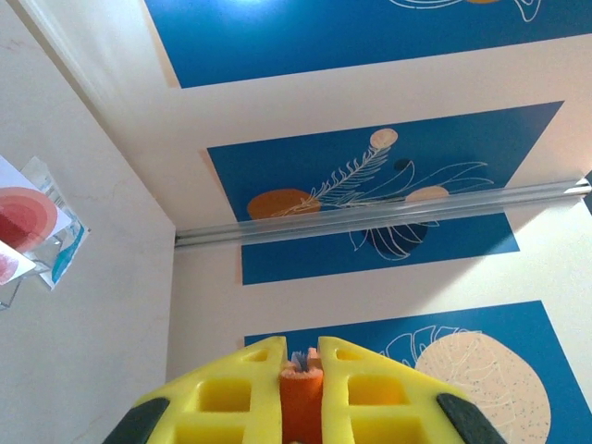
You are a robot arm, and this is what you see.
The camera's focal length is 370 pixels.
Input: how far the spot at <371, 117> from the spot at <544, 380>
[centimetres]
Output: Roughly 58.8 cm.
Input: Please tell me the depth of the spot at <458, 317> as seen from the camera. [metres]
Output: About 0.742 m from the camera.
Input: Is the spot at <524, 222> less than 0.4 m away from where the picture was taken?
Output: no
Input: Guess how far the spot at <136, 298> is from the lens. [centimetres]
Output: It's about 56.4 cm away.
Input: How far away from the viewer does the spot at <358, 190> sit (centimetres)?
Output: Close to 78.0 cm.
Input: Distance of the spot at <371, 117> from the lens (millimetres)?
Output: I'd estimate 603 mm.
